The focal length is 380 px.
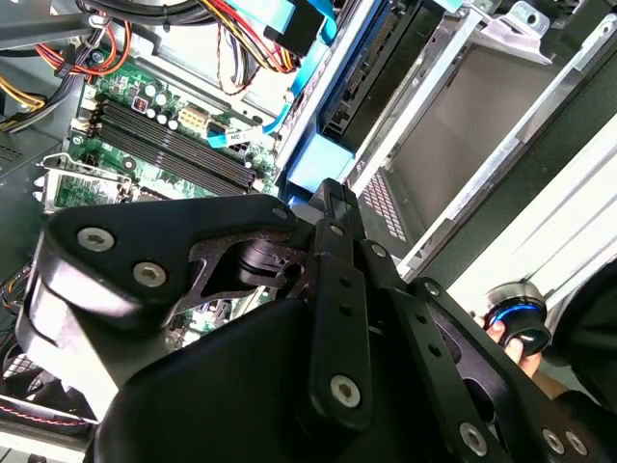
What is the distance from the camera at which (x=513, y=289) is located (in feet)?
1.336

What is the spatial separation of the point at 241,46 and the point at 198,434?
0.260 metres

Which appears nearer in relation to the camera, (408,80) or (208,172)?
(408,80)

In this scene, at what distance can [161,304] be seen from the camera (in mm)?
68

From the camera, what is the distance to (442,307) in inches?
4.46

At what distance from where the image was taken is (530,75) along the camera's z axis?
7.35 inches

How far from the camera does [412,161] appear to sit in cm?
29.4

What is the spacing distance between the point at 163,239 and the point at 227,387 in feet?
0.113

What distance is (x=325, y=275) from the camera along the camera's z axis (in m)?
0.092

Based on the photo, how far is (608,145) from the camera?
333 mm

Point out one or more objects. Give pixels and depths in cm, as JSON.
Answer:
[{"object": "disk", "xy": [310, 164], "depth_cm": 17.6}]

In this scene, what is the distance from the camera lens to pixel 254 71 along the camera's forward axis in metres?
0.290

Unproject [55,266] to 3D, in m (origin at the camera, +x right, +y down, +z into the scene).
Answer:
(-0.044, 0.006, 0.066)

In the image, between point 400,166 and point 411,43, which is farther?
point 400,166

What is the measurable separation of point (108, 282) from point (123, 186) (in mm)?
300

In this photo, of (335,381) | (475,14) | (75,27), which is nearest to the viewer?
(335,381)

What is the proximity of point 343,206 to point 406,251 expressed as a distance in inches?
2.83

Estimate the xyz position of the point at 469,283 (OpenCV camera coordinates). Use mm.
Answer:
(178, 58, 415)
